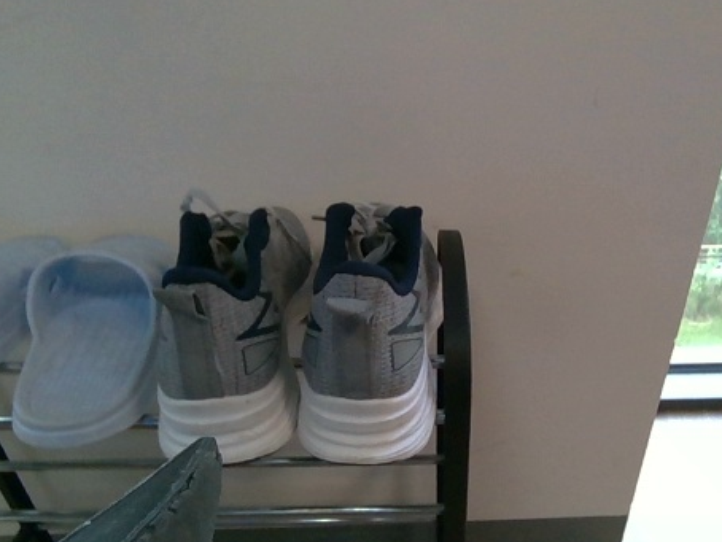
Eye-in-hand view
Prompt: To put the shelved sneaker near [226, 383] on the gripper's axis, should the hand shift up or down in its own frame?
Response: In the gripper frame, pointing straight at the shelved sneaker near [226, 383] requires the gripper to move down.

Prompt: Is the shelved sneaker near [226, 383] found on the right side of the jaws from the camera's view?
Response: No.

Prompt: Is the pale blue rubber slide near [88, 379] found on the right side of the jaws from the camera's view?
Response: No.

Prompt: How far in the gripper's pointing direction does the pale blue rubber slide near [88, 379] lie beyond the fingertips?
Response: Close to 24.6 centimeters.

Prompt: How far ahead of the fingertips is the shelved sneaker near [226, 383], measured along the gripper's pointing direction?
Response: Around 22.1 centimeters to go.

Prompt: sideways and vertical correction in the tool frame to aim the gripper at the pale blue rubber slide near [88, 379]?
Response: Move 22.4 centimeters to the left and 16.0 centimeters down.

